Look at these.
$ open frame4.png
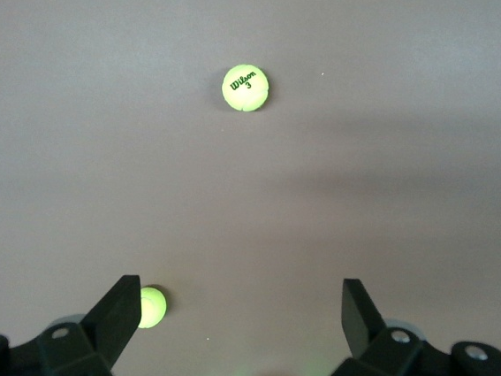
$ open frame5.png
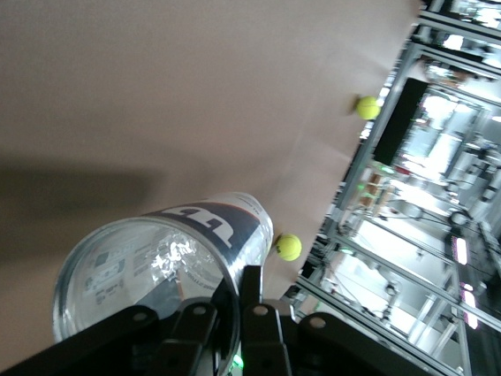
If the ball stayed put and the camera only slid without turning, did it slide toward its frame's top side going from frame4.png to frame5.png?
yes

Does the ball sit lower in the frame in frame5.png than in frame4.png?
yes

